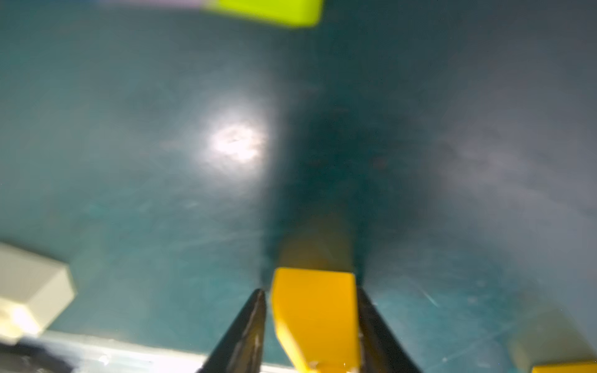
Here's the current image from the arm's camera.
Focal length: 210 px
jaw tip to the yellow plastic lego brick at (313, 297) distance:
2 cm
